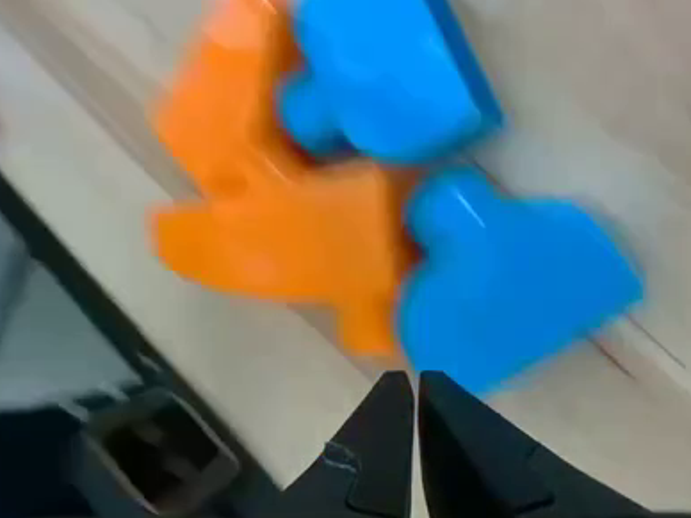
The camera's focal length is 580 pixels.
For my lab report, what is the width of the blue block at (524, 278)? Report lengths in millimeters.
Answer: Approx. 59 millimetres
How far away from the viewer does the blue block at (524, 278) sit? Report lengths in millimeters.
Answer: Approx. 152 millimetres
Along the viewing direction, how far away is the orange block at (291, 237)? Report lengths in millimeters.
Answer: Approx. 183 millimetres
